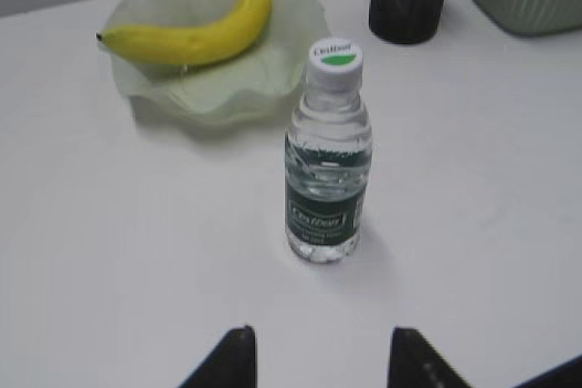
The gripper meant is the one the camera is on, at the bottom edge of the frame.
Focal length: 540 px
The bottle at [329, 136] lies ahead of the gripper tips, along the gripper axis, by 23 centimeters.
